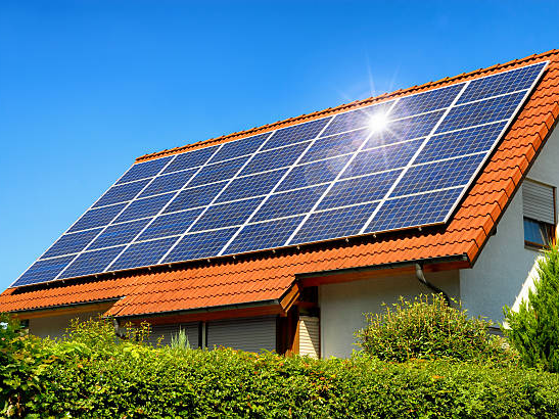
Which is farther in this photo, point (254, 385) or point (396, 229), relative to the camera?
point (396, 229)

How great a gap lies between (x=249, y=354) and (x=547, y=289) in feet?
23.9

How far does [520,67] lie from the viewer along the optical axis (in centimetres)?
1874

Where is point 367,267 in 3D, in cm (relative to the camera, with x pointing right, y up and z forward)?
(168, -110, 1457)

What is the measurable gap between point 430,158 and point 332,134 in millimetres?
4283

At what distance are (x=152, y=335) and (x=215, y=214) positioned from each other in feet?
10.7

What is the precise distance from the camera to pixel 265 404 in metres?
9.56

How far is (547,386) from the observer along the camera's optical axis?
12109 millimetres

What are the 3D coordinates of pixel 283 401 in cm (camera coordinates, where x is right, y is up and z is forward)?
(5, -243, 968)

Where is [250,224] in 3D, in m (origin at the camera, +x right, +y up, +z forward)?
(-0.66, -0.34, 17.52)

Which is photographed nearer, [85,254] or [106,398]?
[106,398]

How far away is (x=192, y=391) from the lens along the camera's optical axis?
8.82 metres

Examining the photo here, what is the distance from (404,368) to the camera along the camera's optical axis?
35.6 feet

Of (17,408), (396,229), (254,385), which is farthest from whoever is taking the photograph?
(396,229)

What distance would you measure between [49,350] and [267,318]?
8.75 meters

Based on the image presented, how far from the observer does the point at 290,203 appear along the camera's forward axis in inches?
683

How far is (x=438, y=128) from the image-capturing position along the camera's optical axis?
17305 mm

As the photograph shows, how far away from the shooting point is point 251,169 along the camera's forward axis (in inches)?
797

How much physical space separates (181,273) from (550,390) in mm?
8827

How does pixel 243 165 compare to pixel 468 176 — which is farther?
pixel 243 165

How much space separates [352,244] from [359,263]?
76cm

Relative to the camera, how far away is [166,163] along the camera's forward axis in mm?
24695

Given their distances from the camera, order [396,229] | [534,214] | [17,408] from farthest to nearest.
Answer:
1. [534,214]
2. [396,229]
3. [17,408]
